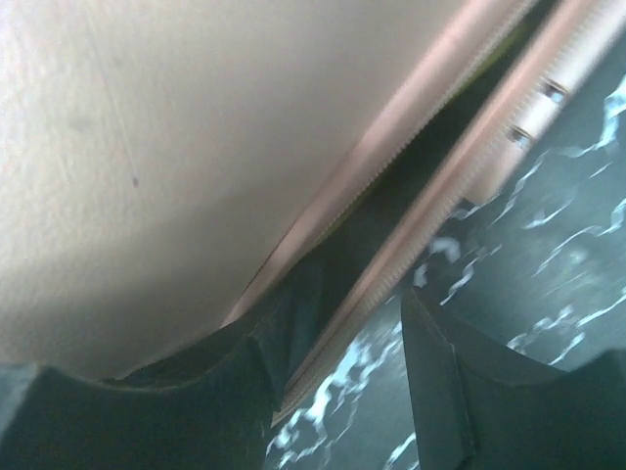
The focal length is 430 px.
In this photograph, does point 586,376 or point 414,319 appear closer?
point 586,376

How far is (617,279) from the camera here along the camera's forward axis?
0.614 ft

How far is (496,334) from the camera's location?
210 millimetres

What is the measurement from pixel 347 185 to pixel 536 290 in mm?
129

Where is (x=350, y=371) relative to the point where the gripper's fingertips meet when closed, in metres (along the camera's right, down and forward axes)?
(0.010, 0.058, 0.094)

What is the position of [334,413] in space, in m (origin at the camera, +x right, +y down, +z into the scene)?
(0.013, 0.105, 0.247)

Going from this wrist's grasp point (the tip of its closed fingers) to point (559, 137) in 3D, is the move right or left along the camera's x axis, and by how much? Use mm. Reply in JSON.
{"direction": "right", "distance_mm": 108}

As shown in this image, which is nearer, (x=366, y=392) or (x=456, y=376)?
(x=456, y=376)

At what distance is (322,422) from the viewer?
0.250 m

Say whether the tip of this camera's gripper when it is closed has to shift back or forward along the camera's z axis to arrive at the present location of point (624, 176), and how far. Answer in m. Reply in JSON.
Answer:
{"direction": "forward", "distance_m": 0.037}

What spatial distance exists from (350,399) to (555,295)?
12.6cm

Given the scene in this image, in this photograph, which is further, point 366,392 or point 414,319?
point 366,392

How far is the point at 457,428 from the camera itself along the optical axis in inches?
2.78

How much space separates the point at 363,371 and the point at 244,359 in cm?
16.6

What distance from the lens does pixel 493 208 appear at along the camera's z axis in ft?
0.686

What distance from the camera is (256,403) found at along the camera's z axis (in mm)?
97

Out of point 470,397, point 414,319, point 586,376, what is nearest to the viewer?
point 586,376

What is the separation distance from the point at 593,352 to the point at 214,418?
19.7cm

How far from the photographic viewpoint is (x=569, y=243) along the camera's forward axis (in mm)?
195

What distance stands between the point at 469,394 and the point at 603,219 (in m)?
0.173

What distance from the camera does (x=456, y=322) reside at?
0.099 m

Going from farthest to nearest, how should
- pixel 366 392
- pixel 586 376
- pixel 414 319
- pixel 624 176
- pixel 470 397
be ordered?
1. pixel 366 392
2. pixel 624 176
3. pixel 414 319
4. pixel 470 397
5. pixel 586 376

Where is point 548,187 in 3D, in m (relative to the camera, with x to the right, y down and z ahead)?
(0.116, -0.023, 0.199)

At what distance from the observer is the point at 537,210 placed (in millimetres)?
201

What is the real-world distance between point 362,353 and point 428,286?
0.055m

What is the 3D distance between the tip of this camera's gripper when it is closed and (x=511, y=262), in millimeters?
106

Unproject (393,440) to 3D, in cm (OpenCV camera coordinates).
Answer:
(4.6, 11.5, 23.3)
